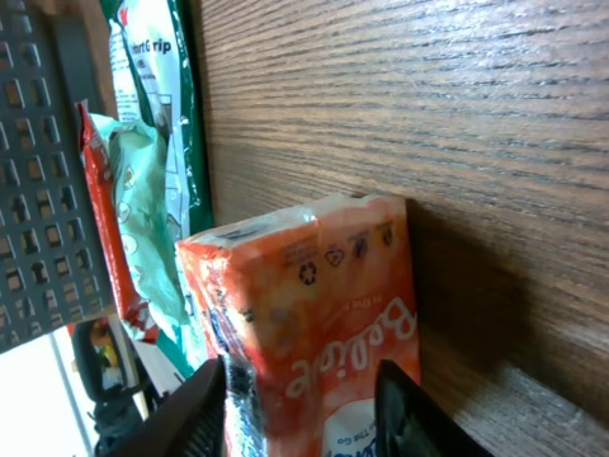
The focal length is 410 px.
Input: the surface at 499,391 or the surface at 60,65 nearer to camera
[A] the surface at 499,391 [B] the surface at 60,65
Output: [A] the surface at 499,391
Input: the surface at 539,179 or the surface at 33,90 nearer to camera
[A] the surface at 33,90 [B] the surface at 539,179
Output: [B] the surface at 539,179
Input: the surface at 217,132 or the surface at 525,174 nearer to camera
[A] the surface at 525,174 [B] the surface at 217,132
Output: [A] the surface at 525,174
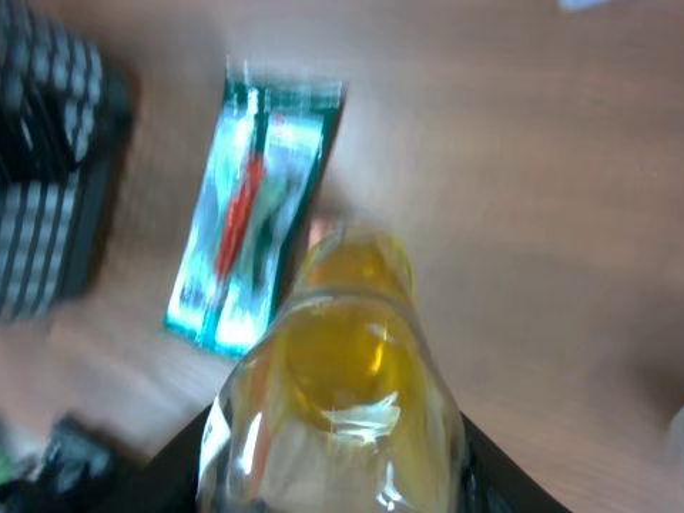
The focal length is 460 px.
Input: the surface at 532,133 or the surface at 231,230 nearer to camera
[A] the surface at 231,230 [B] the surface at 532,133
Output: [B] the surface at 532,133
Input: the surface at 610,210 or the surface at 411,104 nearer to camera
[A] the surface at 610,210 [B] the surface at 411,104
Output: [A] the surface at 610,210
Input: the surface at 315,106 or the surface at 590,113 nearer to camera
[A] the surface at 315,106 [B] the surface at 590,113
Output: [B] the surface at 590,113
